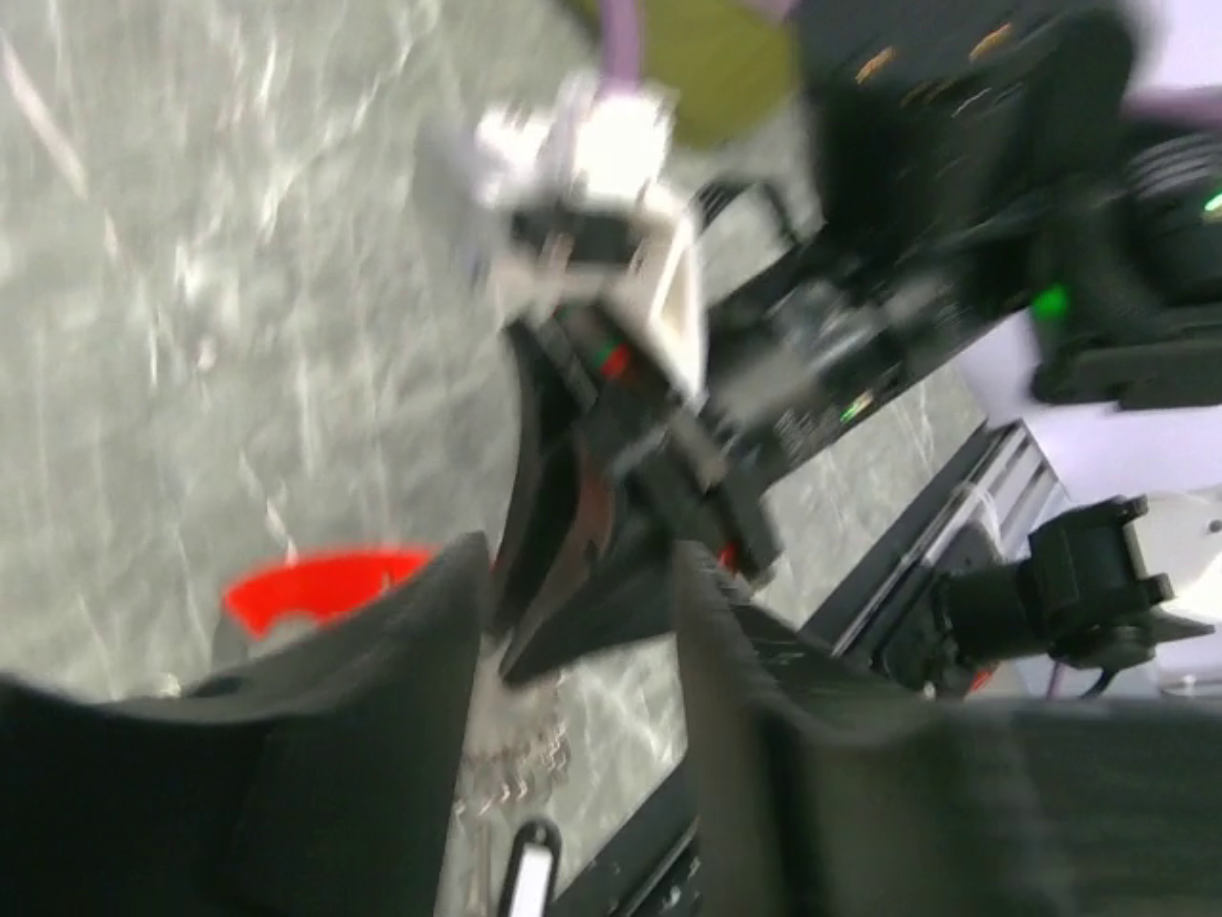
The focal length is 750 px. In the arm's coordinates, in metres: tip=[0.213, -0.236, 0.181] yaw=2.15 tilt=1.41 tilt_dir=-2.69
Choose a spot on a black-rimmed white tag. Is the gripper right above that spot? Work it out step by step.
Black-rimmed white tag: pixel (527, 889)
Spot straight below the gripper: (317, 687)
Error right in the image ≈ 0.093 m
Error up in the image ≈ -0.067 m
Image right, in the arm's axes = (cos(yaw), sin(yaw)) = (cos(2.15), sin(2.15)) = (-0.547, 0.837)
Image up, in the arm's axes = (-sin(yaw), cos(yaw)) = (-0.837, -0.547)
Move = error right · image right + error up · image up = 0.093 · (-0.547, 0.837) + (-0.067) · (-0.837, -0.547) = (0.005, 0.114) m
Goal = tip + move = (0.213, -0.236) + (0.005, 0.114) = (0.218, -0.122) m
Distance to move = √(0.005² + 0.114²) = 0.114 m
Lined up (within 0.02 m)? 0.114 ≥ 0.02, so no
